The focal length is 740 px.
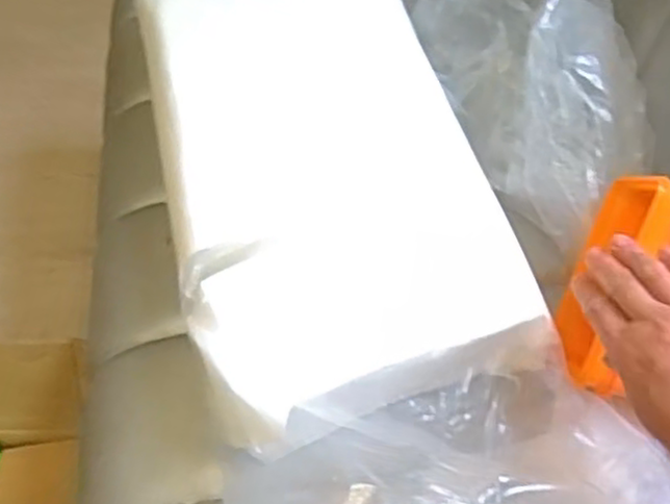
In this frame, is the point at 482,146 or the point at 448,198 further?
the point at 482,146

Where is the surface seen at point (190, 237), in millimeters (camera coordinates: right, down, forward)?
(-115, -11, 600)

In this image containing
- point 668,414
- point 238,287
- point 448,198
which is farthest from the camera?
point 448,198

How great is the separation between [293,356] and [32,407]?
37.3 centimetres

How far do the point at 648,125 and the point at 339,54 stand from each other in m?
0.304

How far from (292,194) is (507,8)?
0.319m

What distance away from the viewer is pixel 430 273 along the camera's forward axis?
1.946ft

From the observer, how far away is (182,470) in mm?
573

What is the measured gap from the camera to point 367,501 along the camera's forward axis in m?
0.413

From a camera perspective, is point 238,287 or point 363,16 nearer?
point 238,287

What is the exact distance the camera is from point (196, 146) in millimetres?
653

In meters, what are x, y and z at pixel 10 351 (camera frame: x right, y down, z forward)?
(-0.319, 0.097, 0.754)

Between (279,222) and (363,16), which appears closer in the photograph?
(279,222)

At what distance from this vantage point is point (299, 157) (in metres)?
0.660

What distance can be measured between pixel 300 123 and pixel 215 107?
0.255 ft

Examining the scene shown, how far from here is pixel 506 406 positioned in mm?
571

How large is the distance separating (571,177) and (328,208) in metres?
0.210

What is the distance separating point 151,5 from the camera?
77.2 centimetres

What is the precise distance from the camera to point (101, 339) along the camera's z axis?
0.700 meters

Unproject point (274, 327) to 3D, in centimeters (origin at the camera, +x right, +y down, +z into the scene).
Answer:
(-4.5, 5.6, 56.2)

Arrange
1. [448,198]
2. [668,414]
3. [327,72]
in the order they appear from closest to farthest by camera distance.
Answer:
[668,414] < [448,198] < [327,72]

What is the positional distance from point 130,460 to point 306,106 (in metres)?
0.342

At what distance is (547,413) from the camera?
1.840 feet
